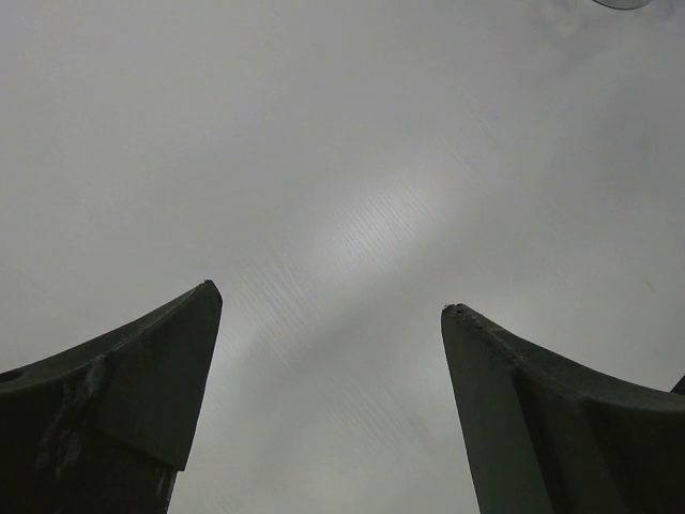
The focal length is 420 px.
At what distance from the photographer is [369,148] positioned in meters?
0.405

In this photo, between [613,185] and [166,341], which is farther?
[613,185]

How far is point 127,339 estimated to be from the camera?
9.5cm

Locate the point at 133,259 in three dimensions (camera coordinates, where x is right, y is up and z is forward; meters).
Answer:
(-0.176, 0.002, 0.347)

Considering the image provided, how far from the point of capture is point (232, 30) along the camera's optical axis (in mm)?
406

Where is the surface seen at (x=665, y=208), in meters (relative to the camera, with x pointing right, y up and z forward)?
(0.348, 0.059, 0.450)

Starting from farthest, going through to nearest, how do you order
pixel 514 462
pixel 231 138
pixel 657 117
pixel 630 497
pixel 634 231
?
pixel 657 117
pixel 634 231
pixel 231 138
pixel 514 462
pixel 630 497

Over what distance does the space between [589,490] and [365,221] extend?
1.087 ft

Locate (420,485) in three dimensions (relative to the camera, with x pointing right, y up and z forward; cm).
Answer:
(6.3, -18.7, 34.9)

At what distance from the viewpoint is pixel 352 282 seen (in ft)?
1.229

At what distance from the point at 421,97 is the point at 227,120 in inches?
7.66

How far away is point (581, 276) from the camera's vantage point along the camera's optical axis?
416mm

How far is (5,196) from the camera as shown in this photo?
0.340 meters

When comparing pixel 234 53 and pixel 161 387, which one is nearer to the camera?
pixel 161 387

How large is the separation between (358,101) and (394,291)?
192 millimetres

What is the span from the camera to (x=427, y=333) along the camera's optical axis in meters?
0.377

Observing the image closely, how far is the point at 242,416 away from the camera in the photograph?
0.337 m

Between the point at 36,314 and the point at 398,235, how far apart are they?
1.007 feet

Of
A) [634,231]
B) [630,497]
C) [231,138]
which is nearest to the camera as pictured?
[630,497]

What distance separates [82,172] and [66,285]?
97mm

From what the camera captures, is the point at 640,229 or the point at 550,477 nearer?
the point at 550,477

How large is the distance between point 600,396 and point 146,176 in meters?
0.377

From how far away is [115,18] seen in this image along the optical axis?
388 mm
